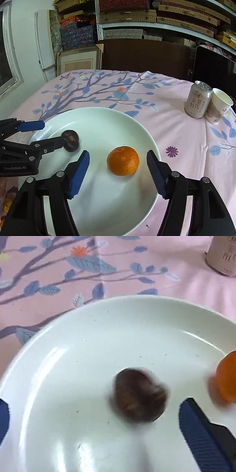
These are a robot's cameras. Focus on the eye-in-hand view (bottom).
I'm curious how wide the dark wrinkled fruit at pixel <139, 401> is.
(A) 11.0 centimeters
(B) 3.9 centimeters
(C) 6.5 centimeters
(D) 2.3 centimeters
B
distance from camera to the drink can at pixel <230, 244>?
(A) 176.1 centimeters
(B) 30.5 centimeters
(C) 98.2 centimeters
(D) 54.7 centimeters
B
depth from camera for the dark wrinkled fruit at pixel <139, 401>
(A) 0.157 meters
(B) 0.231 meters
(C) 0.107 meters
A
